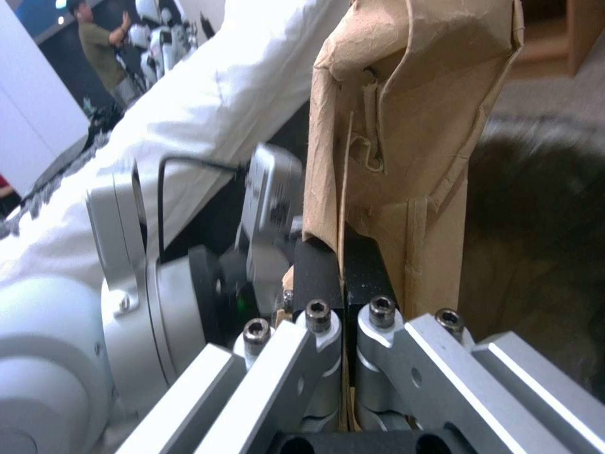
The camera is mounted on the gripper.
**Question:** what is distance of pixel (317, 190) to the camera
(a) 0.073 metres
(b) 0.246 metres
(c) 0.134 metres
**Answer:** (c)

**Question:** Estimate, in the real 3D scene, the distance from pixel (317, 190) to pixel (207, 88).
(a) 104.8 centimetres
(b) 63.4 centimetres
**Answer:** (b)

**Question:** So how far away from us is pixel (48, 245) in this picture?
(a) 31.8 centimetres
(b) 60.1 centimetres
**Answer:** (b)

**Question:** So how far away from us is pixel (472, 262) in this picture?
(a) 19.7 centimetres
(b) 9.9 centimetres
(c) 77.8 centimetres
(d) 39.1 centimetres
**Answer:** (c)

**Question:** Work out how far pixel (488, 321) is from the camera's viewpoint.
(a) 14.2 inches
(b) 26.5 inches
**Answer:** (b)

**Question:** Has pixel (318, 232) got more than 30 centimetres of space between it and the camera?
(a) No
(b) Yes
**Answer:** (a)

